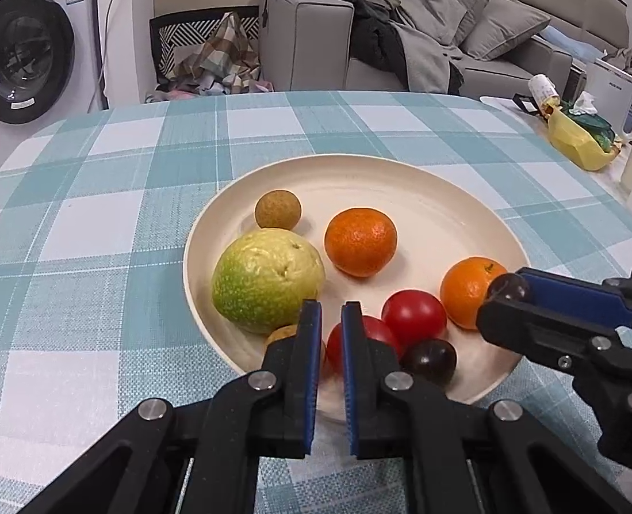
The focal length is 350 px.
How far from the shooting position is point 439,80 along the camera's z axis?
1008 mm

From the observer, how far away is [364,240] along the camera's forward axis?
0.589 ft

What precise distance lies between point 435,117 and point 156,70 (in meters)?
1.468

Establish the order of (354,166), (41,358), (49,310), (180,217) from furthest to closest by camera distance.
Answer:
(354,166)
(180,217)
(49,310)
(41,358)

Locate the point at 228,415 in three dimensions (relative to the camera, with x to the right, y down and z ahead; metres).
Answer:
(-0.019, 0.035, 0.071)

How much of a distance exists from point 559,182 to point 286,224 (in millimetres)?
312

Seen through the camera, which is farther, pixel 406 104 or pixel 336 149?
pixel 406 104

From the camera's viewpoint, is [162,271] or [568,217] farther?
[568,217]

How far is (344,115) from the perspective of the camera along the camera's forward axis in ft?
1.241

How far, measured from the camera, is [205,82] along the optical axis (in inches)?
53.59

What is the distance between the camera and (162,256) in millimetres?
207

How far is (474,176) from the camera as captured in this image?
0.996 ft

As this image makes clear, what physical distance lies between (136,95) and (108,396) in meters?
1.226

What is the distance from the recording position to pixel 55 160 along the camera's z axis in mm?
278

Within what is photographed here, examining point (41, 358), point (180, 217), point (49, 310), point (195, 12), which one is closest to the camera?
point (41, 358)

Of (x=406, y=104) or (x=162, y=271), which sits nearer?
(x=162, y=271)

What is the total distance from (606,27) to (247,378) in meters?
3.337

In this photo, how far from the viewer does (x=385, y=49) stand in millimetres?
951

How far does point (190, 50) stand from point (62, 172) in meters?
1.411

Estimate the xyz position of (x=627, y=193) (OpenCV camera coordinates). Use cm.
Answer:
(61.5, -10.5, 49.0)

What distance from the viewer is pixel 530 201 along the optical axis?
28.3 centimetres

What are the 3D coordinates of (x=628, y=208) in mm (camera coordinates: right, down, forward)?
(575, -71, 457)

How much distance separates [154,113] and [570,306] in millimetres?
424
